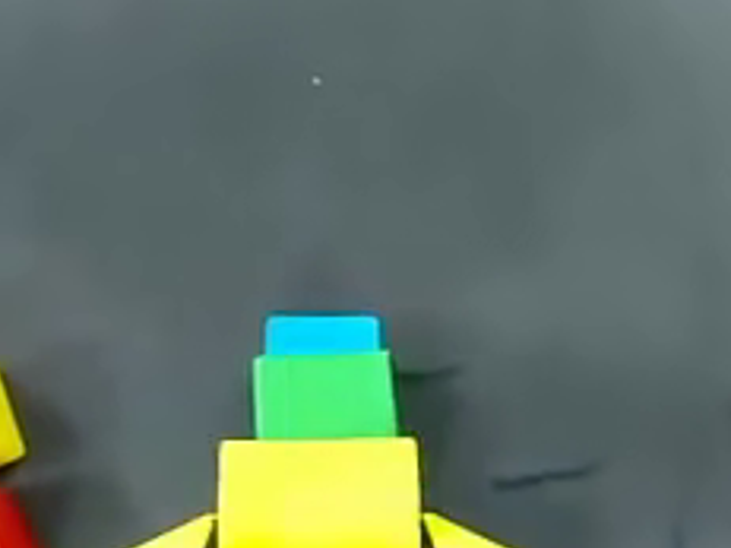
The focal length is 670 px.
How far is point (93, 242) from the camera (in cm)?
21.5
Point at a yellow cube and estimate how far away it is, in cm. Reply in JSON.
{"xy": [318, 517], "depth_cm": 9.6}
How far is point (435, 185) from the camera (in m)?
0.233
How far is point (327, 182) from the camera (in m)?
0.230
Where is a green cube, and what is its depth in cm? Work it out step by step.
Position in the image: (305, 397)
Edge pixels: (254, 395), (393, 395)
Size in the image = 393 − 254 = 139 px
Actual size ≈ 2.9 cm
Distance = focal length × actual size / size in the image = 670 × 2.9 / 139 = 14.0 cm
